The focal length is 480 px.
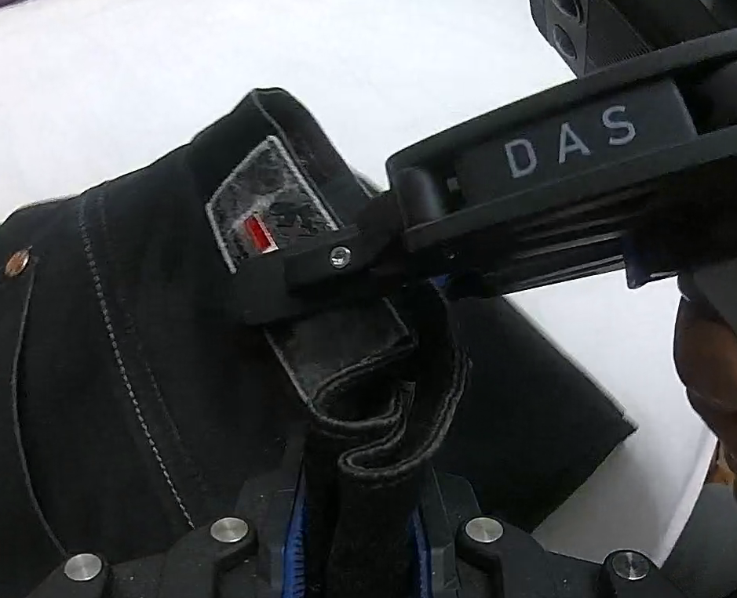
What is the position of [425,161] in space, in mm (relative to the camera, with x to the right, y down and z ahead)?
(10, -24, 81)

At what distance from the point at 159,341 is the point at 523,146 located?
0.407 feet

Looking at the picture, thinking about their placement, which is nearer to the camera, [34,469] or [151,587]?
[151,587]

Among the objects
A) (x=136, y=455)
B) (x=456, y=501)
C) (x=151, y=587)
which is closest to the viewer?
(x=151, y=587)

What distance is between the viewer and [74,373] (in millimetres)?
142

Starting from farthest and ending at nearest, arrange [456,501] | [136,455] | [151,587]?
[136,455] → [456,501] → [151,587]

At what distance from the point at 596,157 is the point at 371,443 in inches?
2.66

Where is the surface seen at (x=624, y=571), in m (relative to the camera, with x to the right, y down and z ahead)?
(0.045, 0.046, 0.065)

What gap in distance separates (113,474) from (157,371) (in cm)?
3.6

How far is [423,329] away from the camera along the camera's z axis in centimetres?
10.7

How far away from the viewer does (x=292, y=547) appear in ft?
0.253

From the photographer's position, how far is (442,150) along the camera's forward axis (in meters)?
0.080

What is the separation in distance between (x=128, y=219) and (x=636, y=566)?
7.28 inches

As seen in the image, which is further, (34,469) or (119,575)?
(34,469)

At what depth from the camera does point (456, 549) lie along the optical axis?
0.078 meters

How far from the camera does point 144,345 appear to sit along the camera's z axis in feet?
0.479

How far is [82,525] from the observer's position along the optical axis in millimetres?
117

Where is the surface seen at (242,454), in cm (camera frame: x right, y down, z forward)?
(-3.6, 4.4, 13.0)

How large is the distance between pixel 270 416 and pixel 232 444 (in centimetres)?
1.4

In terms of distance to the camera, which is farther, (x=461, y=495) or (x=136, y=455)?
(x=136, y=455)

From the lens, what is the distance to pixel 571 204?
65mm

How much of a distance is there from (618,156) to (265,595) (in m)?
0.088

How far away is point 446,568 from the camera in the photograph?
74 millimetres
